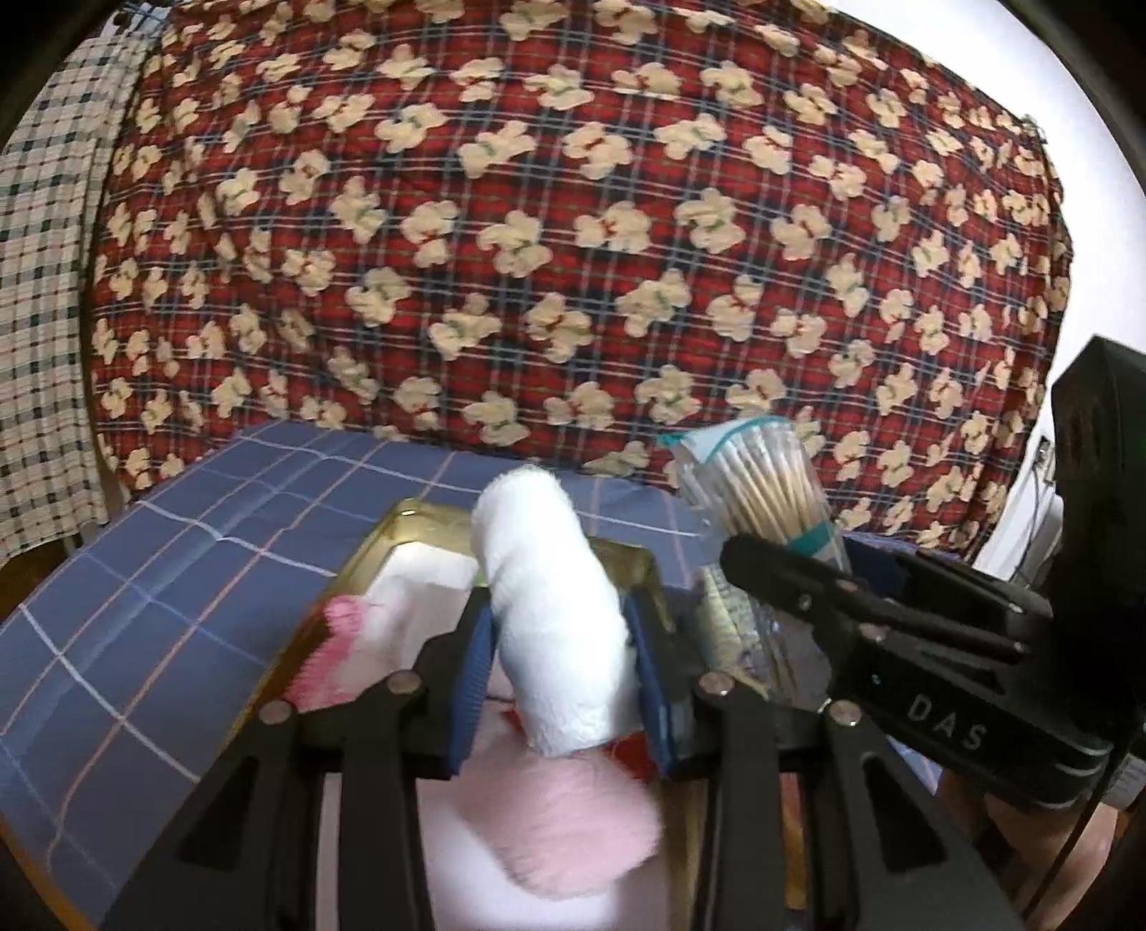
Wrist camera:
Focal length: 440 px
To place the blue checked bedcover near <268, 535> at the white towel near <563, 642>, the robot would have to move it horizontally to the right in the image.
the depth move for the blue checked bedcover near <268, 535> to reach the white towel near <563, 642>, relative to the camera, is closer
